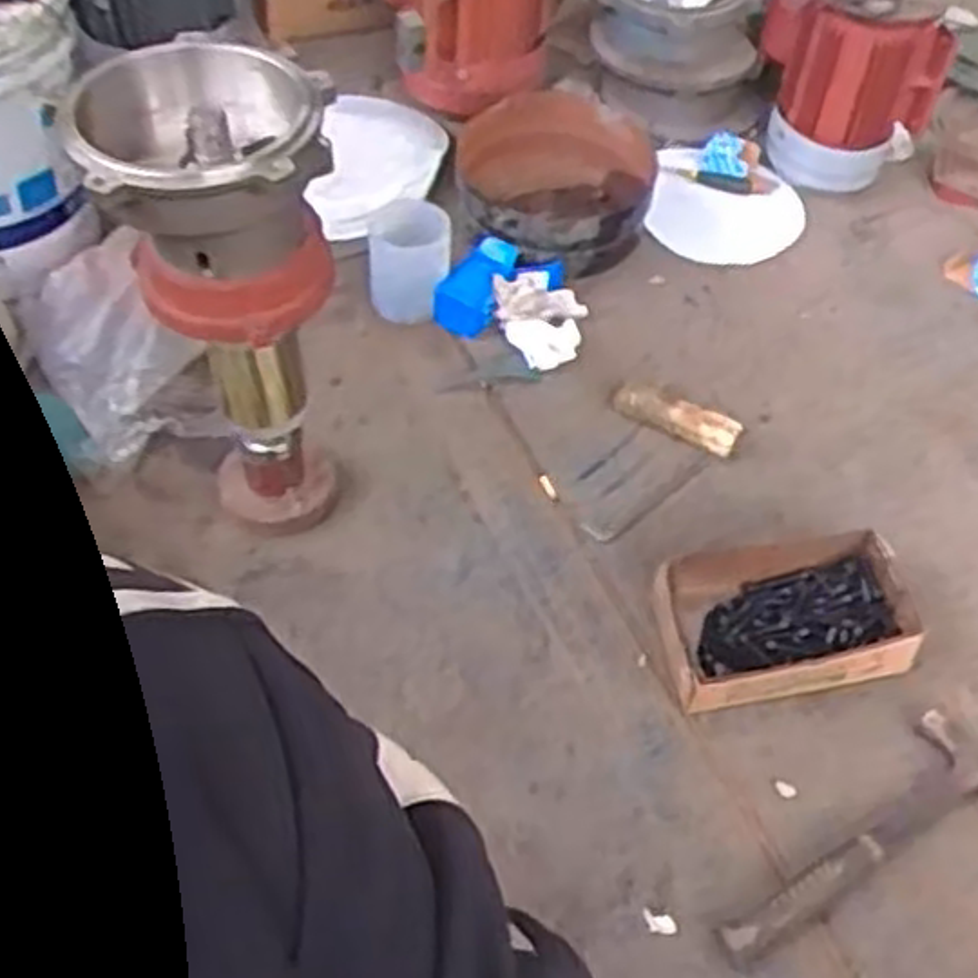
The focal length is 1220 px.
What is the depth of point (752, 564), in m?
1.16
